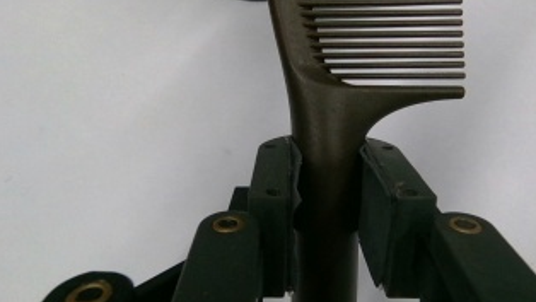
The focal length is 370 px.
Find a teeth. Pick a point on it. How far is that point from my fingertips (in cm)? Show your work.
Where the fingertips would meet: pixel (333, 175), depth ≈ 11.2 cm
Teeth: pixel (381, 11), depth ≈ 9.6 cm
Forward = object depth − fingertip depth = 9.6 − 11.2 = -1.6 cm
Right of the fingertips ≈ 1.1 cm
Down from the fingertips ≈ -4.3 cm
Straight-line distance = √(forward² + right² + down²) = √((-1.6)² + 1.1² + (-4.3)²) = 4.7 cm
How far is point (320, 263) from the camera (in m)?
0.097
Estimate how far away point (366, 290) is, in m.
0.155
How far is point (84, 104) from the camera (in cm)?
19.9
